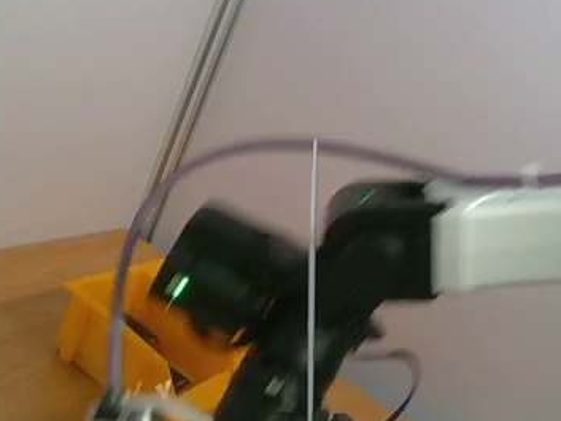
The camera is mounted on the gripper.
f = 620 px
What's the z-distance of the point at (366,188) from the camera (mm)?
Close to 363 mm.
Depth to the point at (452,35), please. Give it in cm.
It's 76.9 cm away.
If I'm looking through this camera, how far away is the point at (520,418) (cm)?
Roughly 77.5 cm from the viewpoint.
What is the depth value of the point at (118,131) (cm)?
Estimated at 85.5 cm.
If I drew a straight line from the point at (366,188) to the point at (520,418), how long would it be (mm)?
It comes to 561 mm.
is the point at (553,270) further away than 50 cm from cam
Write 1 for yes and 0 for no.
0
